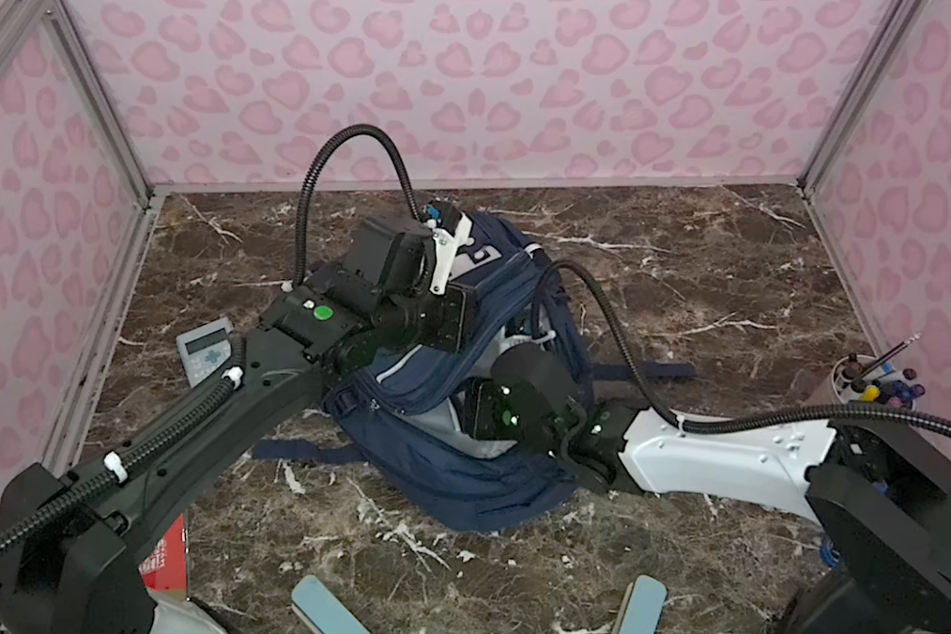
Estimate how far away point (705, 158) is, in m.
1.232
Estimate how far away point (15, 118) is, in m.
0.940
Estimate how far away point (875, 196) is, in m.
1.113
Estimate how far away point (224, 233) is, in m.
1.172
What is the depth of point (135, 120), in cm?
115.7
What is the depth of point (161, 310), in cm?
107.3
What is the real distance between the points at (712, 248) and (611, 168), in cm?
22.8
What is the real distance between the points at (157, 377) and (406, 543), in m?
0.426
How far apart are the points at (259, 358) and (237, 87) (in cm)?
69.6
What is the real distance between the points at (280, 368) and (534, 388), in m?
0.257
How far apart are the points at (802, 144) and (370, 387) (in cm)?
87.4
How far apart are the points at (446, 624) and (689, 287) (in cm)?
60.3
